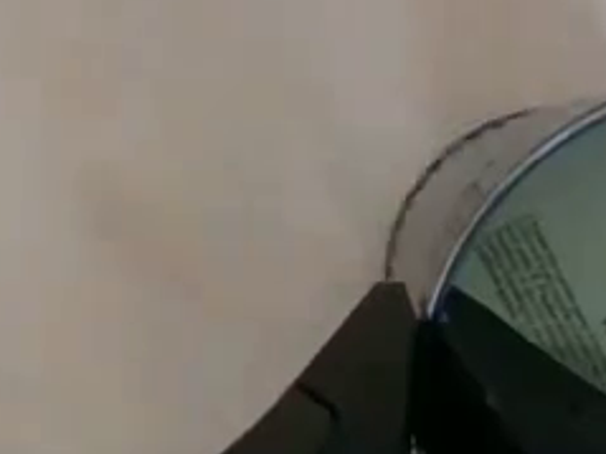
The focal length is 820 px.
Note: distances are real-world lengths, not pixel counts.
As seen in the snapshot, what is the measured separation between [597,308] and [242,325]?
0.108 m

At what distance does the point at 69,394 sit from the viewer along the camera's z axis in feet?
0.704

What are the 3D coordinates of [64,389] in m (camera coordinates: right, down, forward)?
(-0.060, 0.041, 0.215)

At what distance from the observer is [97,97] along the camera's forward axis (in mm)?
216

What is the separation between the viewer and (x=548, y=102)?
0.197m

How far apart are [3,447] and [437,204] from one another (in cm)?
12.7

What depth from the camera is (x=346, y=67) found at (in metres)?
0.206

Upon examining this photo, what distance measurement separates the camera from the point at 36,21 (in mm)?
219

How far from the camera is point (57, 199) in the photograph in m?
0.217

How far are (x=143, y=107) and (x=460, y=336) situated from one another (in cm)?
14.4

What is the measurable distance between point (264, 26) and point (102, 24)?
0.143 ft

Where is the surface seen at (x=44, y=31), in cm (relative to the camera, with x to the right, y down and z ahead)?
(-6.9, -5.2, 21.8)

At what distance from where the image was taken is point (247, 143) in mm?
209

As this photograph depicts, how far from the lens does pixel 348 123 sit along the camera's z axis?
20.5cm

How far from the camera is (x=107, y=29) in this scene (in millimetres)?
216

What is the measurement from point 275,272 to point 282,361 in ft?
0.072

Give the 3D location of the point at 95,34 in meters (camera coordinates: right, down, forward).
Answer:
(-0.055, -0.051, 0.216)

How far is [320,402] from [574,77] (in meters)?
0.148
